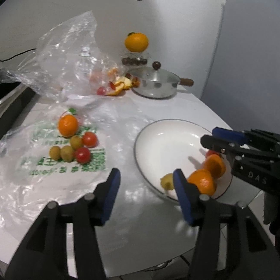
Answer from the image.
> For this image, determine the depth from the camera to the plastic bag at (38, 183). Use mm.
164 mm
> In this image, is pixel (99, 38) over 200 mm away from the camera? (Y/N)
Y
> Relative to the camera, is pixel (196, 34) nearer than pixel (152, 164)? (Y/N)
N
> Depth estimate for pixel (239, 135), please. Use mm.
150 mm
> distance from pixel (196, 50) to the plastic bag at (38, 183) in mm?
904 mm
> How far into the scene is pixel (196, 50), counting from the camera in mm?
603 mm
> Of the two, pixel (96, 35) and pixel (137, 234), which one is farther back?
Pixel (96, 35)
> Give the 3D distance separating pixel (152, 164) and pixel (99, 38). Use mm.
585 mm
